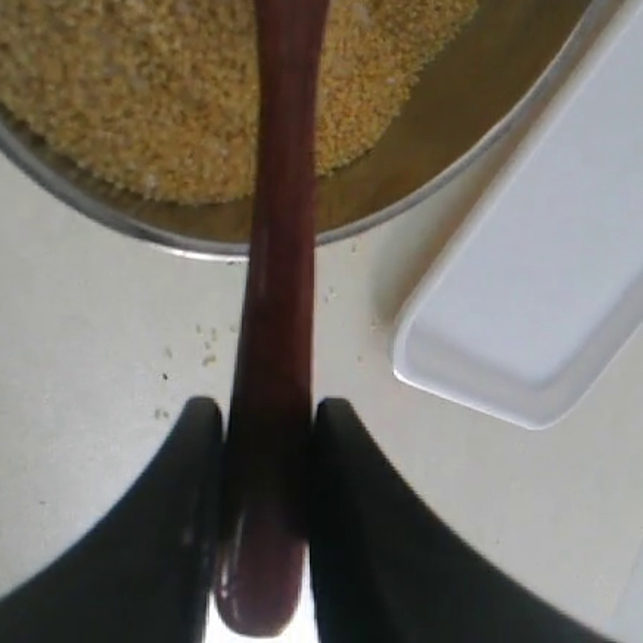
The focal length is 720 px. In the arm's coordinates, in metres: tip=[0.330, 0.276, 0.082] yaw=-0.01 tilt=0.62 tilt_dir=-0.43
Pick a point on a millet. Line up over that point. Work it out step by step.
Millet: pixel (98, 68)
Spot straight below the gripper: (73, 216)
Error right in the image ~ -0.010 m (as if seen from straight overhead; perspective puts the point's pixel right of the landing spot)
Error up in the image ~ 0.055 m
Image right, in the arm's axes = (cos(yaw), sin(yaw)) = (cos(-0.01), sin(-0.01)) = (1.000, -0.010)
Image up, in the arm's axes = (-sin(yaw), cos(yaw)) = (0.010, 1.000)
Move = error right * image right + error up * image up = -0.010 * (1.000, -0.010) + 0.055 * (0.010, 1.000) = (-0.009, 0.055) m
Goal = tip + move = (0.330, 0.276) + (-0.009, 0.055) = (0.321, 0.331) m
Length of the move = sqrt((-0.009)**2 + 0.055**2) = 0.056 m
Already lined up (within 0.02 m)? 0.056 >= 0.02, so no
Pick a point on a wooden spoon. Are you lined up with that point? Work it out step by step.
Wooden spoon: pixel (279, 230)
Spot straight below the gripper: (73, 216)
Error right in the image ~ 0.005 m
Error up in the image ~ 0.038 m
Image right, in the arm's axes = (cos(yaw), sin(yaw)) = (cos(-0.01), sin(-0.01)) = (1.000, -0.010)
Image up, in the arm's axes = (-sin(yaw), cos(yaw)) = (0.010, 1.000)
Move = error right * image right + error up * image up = 0.005 * (1.000, -0.010) + 0.038 * (0.010, 1.000) = (0.005, 0.038) m
Goal = tip + move = (0.330, 0.276) + (0.005, 0.038) = (0.335, 0.314) m
Length of the move = sqrt(0.005**2 + 0.038**2) = 0.038 m
Lined up (within 0.02 m)? 0.038 >= 0.02, so no
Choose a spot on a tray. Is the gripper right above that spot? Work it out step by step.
Tray: pixel (600, 261)
Spot straight below the gripper: (73, 216)
Error right in the image ~ 0.249 m
Error up in the image ~ -0.100 m
Image right, in the arm's axes = (cos(yaw), sin(yaw)) = (cos(-0.01), sin(-0.01)) = (1.000, -0.010)
Image up, in the arm's axes = (-sin(yaw), cos(yaw)) = (0.010, 1.000)
Move = error right * image right + error up * image up = 0.249 * (1.000, -0.010) + (-0.100) * (0.010, 1.000) = (0.248, -0.102) m
Goal = tip + move = (0.330, 0.276) + (0.248, -0.102) = (0.578, 0.174) m
Length of the move = sqrt(0.248**2 + (-0.102)**2) = 0.268 m
Lined up (within 0.02 m)? 0.268 >= 0.02, so no
